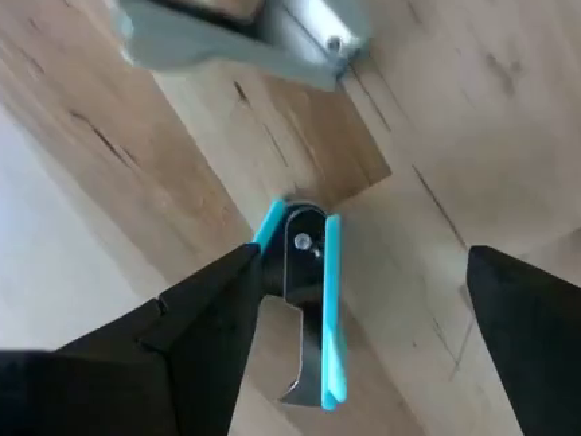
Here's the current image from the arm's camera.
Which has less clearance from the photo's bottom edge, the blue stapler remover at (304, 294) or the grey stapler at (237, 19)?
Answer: the blue stapler remover
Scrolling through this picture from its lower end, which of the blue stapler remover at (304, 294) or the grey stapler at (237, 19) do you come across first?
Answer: the blue stapler remover
